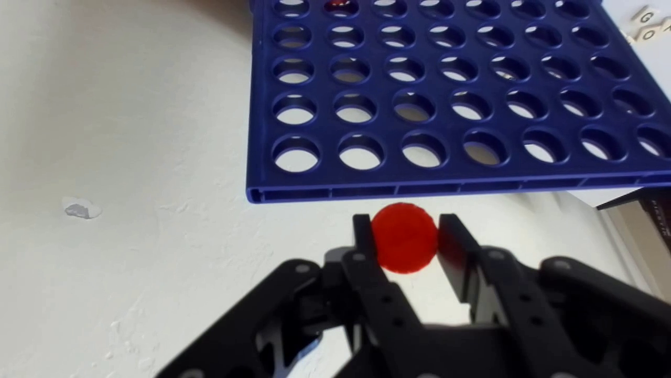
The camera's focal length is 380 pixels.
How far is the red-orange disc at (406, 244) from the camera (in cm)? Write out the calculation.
Real span ≈ 3.0 cm
Opposite edges: (399, 202), (412, 272)
Span in pixels = √((412 − 399)² + (272 − 202)²) = 71 px
Distance from the camera = focal length × real span ÷ span in pixels = 380 × 3.0 ÷ 71 = 16.1 cm
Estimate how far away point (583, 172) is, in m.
0.205
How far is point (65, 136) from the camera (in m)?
0.253
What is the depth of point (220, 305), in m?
0.268
